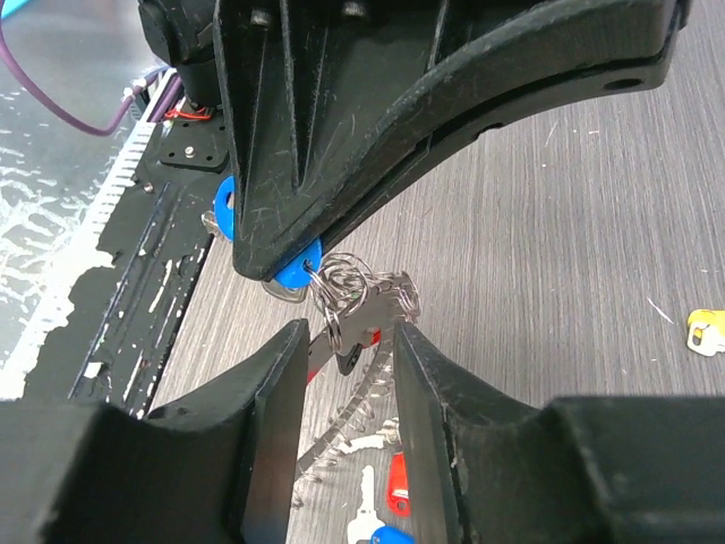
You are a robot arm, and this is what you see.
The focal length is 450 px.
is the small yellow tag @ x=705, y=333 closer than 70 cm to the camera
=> Yes
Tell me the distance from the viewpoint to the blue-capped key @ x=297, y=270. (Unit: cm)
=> 13.5 cm
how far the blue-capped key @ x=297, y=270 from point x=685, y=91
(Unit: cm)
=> 50.5 cm
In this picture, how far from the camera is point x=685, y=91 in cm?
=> 44.6 cm
